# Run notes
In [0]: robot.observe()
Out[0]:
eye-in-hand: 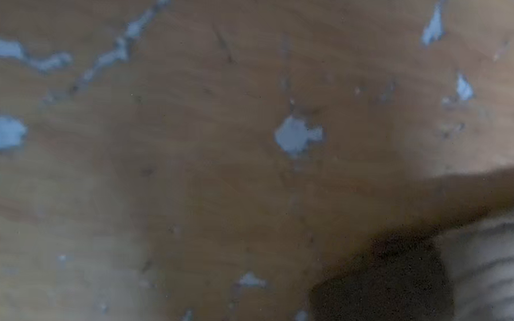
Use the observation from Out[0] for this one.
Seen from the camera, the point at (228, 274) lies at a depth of 8.7 cm.
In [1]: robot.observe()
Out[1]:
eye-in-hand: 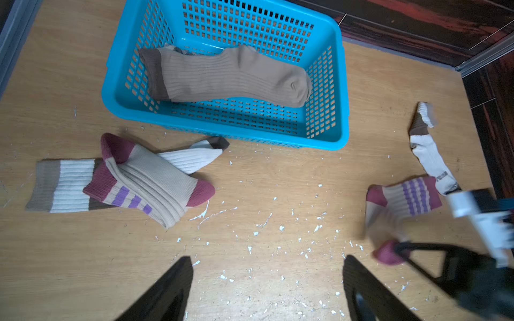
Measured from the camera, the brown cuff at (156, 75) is 27.9 cm away.
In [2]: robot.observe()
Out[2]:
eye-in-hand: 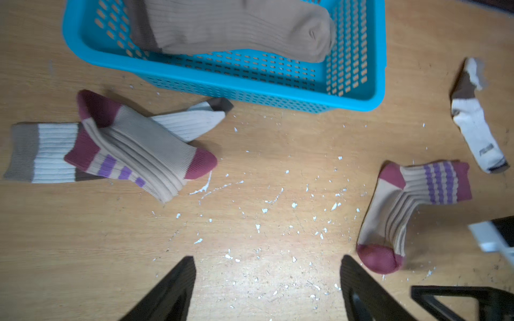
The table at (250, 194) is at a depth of 28.7 cm.
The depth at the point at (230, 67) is 30.0 cm.
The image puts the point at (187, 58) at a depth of 28.6 cm.
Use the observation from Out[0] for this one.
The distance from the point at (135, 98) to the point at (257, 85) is 2.1 cm.
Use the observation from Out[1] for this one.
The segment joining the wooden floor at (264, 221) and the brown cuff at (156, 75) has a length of 29.2 cm.
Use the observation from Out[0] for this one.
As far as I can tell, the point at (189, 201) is 8.3 cm from the camera.
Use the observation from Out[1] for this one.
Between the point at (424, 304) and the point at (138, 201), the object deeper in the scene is the point at (424, 304).
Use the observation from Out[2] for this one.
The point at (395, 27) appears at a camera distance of 39.1 cm.
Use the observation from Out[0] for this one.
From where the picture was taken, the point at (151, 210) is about 8.3 cm away.
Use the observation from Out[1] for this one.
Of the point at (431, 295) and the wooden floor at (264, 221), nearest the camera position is the wooden floor at (264, 221).
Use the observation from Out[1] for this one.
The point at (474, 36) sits 53.3 cm from the camera.
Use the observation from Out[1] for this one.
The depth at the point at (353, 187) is 40.1 cm.
